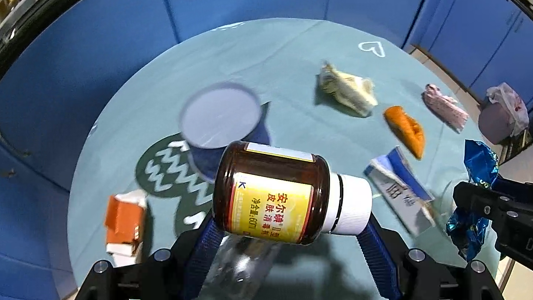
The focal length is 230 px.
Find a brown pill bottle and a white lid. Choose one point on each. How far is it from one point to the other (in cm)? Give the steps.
Brown pill bottle: pixel (270, 193), depth ≈ 8.6 cm
White lid: pixel (355, 191), depth ≈ 9.6 cm
Offset across the image ≈ 3.6 cm
Depth offset = 9.6 − 8.6 = 1.0 cm
Straight-line distance = √(offset across the image² + depth offset²) = √(3.6² + 1.0²) = 3.7 cm
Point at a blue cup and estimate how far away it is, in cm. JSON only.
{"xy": [225, 113], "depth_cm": 18.1}
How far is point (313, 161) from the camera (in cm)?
9.7
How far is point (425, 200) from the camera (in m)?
0.175
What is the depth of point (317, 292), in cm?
16.2
